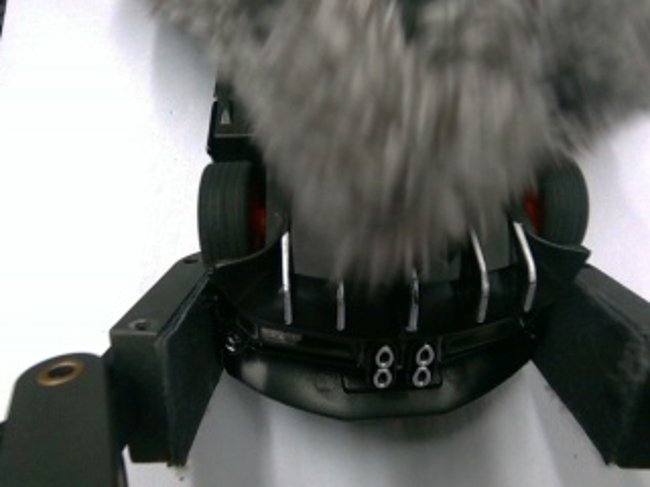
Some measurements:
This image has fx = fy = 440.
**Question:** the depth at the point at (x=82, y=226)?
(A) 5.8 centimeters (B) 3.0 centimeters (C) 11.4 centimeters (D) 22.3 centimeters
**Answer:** (C)

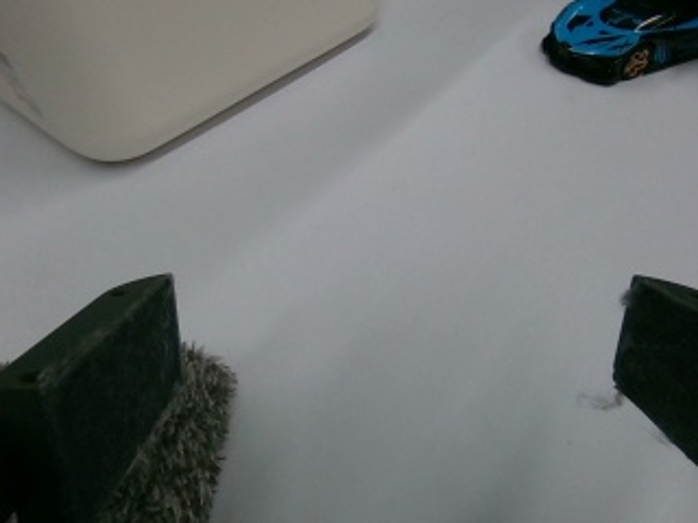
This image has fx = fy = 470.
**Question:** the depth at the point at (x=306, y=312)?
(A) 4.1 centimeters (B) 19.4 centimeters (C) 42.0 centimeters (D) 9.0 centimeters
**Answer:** (B)

